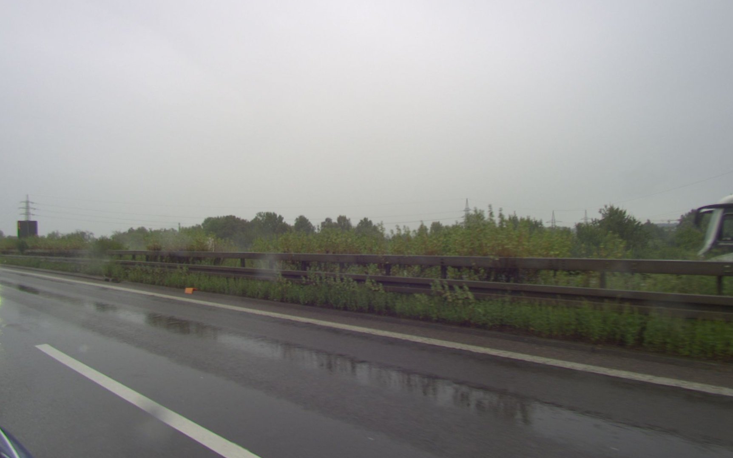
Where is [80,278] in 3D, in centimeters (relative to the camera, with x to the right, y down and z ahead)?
(-1297, 219, 1861)

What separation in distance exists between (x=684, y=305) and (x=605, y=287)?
135cm

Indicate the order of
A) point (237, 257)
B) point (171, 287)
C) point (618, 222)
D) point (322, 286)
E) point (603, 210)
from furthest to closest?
point (603, 210) > point (618, 222) > point (171, 287) > point (237, 257) > point (322, 286)

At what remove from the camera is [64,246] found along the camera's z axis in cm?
2327

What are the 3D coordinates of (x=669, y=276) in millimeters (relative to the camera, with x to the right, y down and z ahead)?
(4761, 728, 6897)

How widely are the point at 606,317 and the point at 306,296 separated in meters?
5.99

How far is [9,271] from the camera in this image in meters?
26.0

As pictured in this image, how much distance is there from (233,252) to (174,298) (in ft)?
8.41

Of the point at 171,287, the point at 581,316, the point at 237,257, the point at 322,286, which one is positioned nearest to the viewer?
the point at 581,316

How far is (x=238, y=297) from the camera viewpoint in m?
11.3

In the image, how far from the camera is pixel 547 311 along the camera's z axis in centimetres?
647

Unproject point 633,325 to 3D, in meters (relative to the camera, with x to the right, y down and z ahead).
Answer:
(3.56, 1.25, 5.82)

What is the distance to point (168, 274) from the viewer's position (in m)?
14.3

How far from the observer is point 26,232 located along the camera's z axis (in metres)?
31.6

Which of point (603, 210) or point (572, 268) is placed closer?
point (572, 268)

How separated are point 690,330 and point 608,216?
40.4m

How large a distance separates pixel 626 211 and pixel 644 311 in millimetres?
40591

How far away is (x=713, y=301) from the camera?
539 cm

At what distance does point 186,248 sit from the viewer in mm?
14596

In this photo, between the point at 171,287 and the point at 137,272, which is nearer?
the point at 171,287

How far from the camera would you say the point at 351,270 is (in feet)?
32.2

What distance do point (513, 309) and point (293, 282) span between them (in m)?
5.27

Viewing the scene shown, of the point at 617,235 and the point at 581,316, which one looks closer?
the point at 581,316
